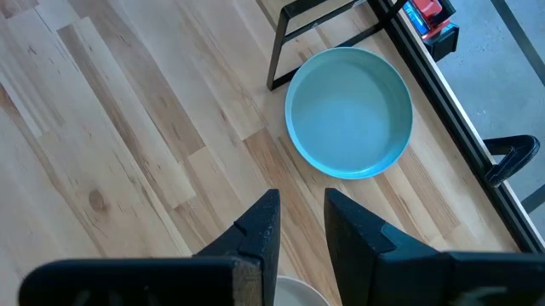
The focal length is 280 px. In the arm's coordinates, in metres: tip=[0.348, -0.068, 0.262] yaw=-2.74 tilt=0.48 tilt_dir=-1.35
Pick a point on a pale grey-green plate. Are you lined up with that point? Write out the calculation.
Pale grey-green plate: pixel (349, 111)
Going straight down, the gripper lands at: (267, 189)
Error right in the image ≈ 0.118 m
Error up in the image ≈ 0.112 m
Image right, in the arm's axes = (cos(yaw), sin(yaw)) = (cos(-2.74), sin(-2.74)) = (-0.920, -0.391)
Image up, in the arm's axes = (-sin(yaw), cos(yaw)) = (0.391, -0.920)
Move = error right · image right + error up · image up = 0.118 · (-0.920, -0.391) + 0.112 · (0.391, -0.920) = (-0.065, -0.149) m
New position = tip + move = (0.348, -0.068) + (-0.065, -0.149) = (0.283, -0.217) m
Length of the move = √((-0.065)² + (-0.149)²) = 0.163 m
Lined up (within 0.02 m)? 0.163 ≥ 0.02, so no
